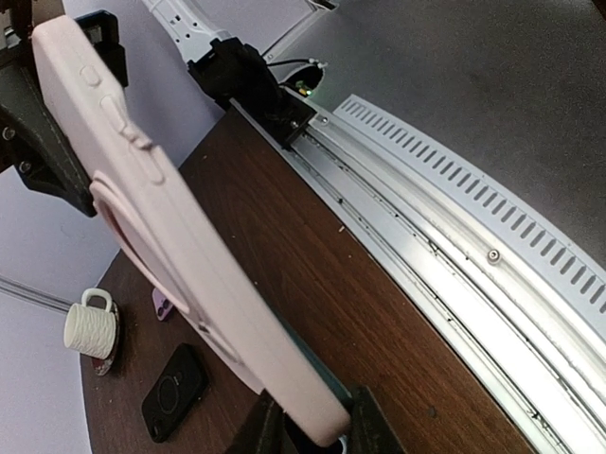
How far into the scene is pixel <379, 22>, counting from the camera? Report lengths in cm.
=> 44.0
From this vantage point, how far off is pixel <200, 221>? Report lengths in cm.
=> 6.6
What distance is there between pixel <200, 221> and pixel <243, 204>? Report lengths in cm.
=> 37.9
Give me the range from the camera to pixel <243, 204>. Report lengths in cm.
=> 43.6
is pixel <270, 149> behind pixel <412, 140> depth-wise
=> yep
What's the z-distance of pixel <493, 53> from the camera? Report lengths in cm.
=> 29.3
